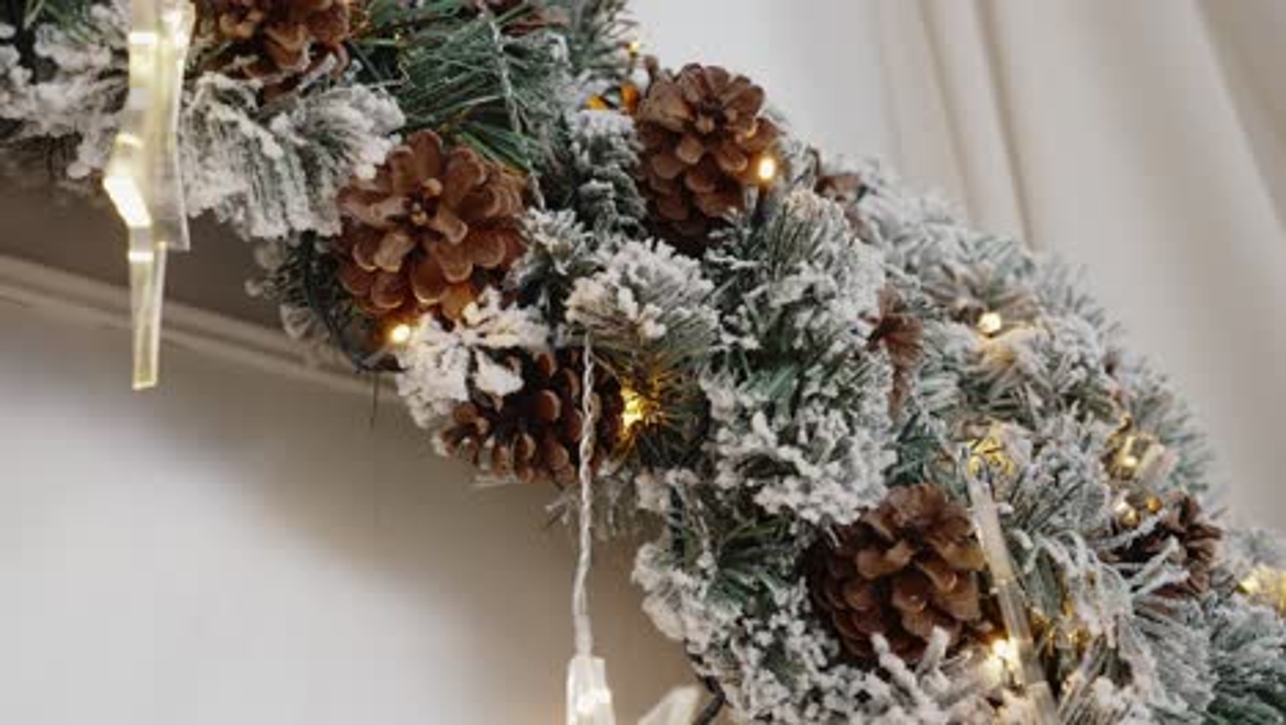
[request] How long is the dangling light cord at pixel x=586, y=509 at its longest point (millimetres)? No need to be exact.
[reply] 93 mm.
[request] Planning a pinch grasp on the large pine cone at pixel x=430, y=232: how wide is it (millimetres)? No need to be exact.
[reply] 61 mm.
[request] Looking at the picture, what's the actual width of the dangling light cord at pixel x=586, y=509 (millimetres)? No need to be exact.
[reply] 3 mm.
